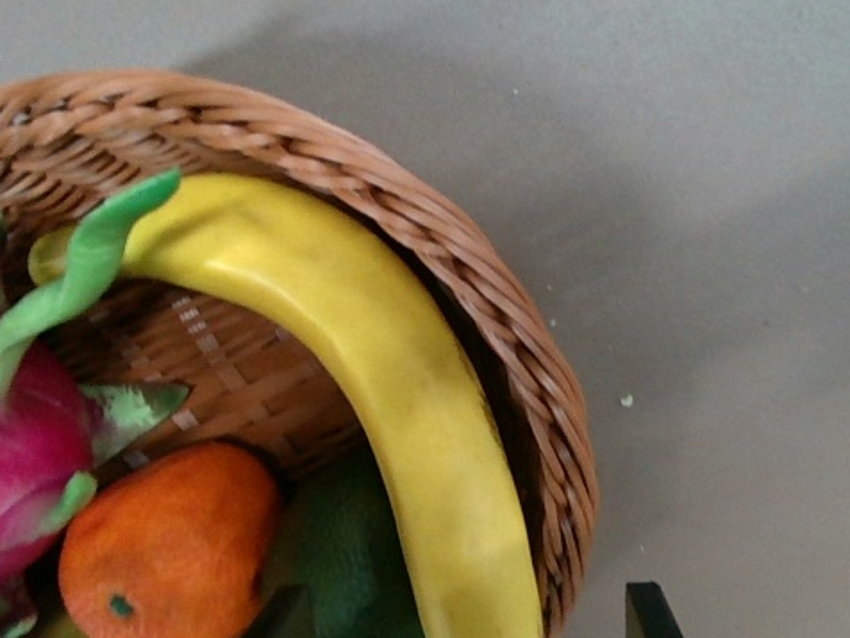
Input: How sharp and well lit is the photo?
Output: The photo is a little soft and grainy, with dim, muted light and soft shadows on the grey surface.
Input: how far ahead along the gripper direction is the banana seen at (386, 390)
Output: About 0.029 metres along the axis.
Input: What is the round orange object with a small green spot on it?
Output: It looks like an orange or a mandarin, possibly an artificial one.
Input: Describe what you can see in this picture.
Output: A brown woven basket holding several pieces of fruit sits on a plain grey surface. The fruit lies close together inside the rim, and the basket is cut off by the left and bottom edges of the picture. Two dark tips, probably the gripper's fingers, poke in at the bottom.
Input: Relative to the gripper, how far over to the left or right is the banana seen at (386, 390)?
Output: Looks like 0.023 metres left.
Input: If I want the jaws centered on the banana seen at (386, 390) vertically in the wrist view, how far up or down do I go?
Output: Moving 0.048 metres up aligns it.
